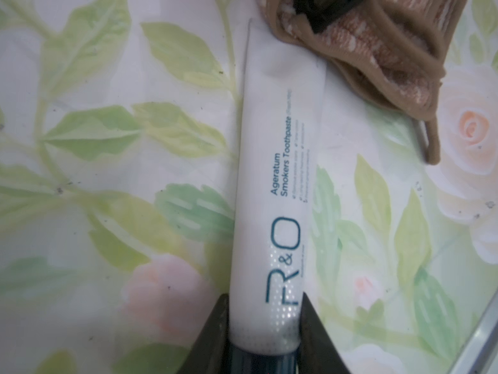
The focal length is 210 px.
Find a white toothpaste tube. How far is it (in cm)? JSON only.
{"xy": [284, 71], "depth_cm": 11.0}
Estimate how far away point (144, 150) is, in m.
0.095
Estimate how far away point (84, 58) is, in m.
0.096
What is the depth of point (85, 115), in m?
0.092
